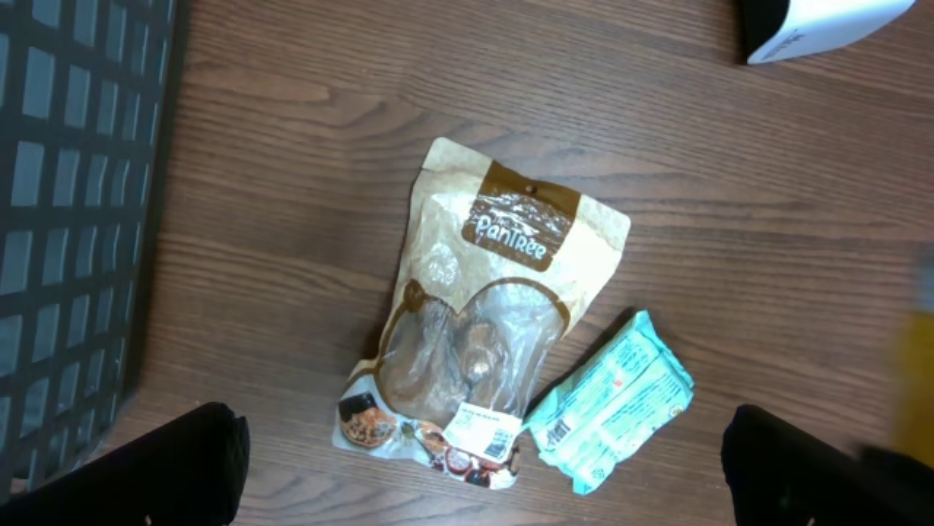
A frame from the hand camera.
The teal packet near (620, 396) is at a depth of 34.1 cm.
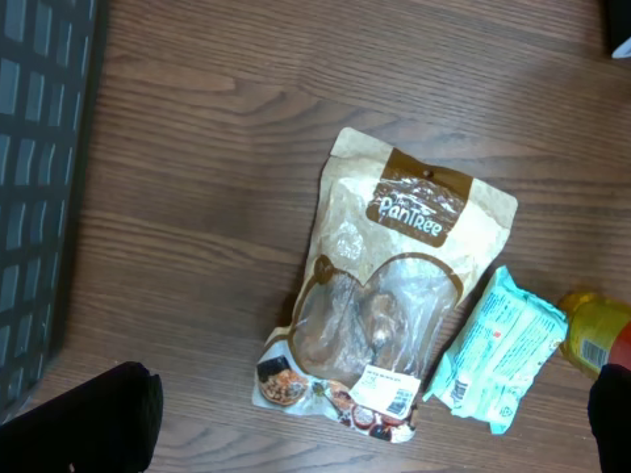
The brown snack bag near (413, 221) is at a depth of 33.7 cm.
